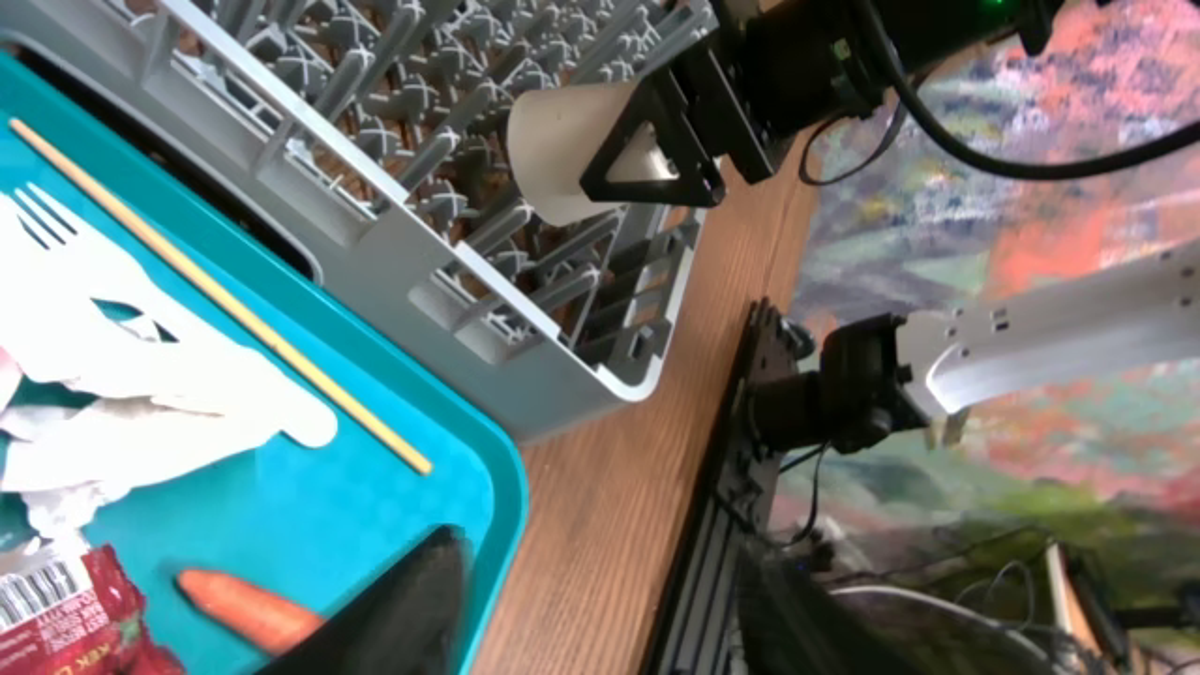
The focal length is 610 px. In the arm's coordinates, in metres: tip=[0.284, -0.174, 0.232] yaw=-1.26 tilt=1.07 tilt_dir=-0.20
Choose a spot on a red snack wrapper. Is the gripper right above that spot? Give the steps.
Red snack wrapper: pixel (72, 602)
Spot straight below the gripper: (231, 581)
Gap right in the image ≈ -0.050 m
Gap up in the image ≈ -0.008 m
Image right, in the arm's axes = (cos(yaw), sin(yaw)) = (cos(-1.26), sin(-1.26)) = (0.306, -0.952)
Image up, in the arm's axes = (-sin(yaw), cos(yaw)) = (0.952, 0.306)
Move = gap right · image right + gap up · image up = -0.050 · (0.306, -0.952) + (-0.008) · (0.952, 0.306) = (-0.023, 0.045) m
New position = tip + move = (0.284, -0.174) + (-0.023, 0.045) = (0.261, -0.129) m
Length of the move = √((-0.023)² + 0.045²) = 0.051 m
Lined up (within 0.02 m)? 0.051 ≥ 0.02, so no
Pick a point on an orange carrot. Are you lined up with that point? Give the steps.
Orange carrot: pixel (265, 617)
Spot straight below the gripper: (231, 581)
Gap right in the image ≈ 0.016 m
Gap up in the image ≈ -0.013 m
Image right, in the arm's axes = (cos(yaw), sin(yaw)) = (cos(-1.26), sin(-1.26)) = (0.306, -0.952)
Image up, in the arm's axes = (-sin(yaw), cos(yaw)) = (0.952, 0.306)
Move = gap right · image right + gap up · image up = 0.016 · (0.306, -0.952) + (-0.013) · (0.952, 0.306) = (-0.007, -0.019) m
New position = tip + move = (0.284, -0.174) + (-0.007, -0.019) = (0.277, -0.193) m
Length of the move = √((-0.007)² + (-0.019)²) = 0.02025 m
Lined up (within 0.02 m)? 0.02025 ≥ 0.02, so no
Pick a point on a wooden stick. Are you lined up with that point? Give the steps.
Wooden stick: pixel (143, 231)
Spot straight below the gripper: (231, 581)
Gap right in the image ≈ -0.068 m
Gap up in the image ≈ 0.146 m
Image right, in the arm's axes = (cos(yaw), sin(yaw)) = (cos(-1.26), sin(-1.26)) = (0.306, -0.952)
Image up, in the arm's axes = (-sin(yaw), cos(yaw)) = (0.952, 0.306)
Move = gap right · image right + gap up · image up = -0.068 · (0.306, -0.952) + 0.146 · (0.952, 0.306) = (0.118, 0.109) m
New position = tip + move = (0.284, -0.174) + (0.118, 0.109) = (0.402, -0.065) m
Length of the move = √(0.118² + 0.109²) = 0.161 m
Lined up (within 0.02 m)? 0.161 ≥ 0.02, so no
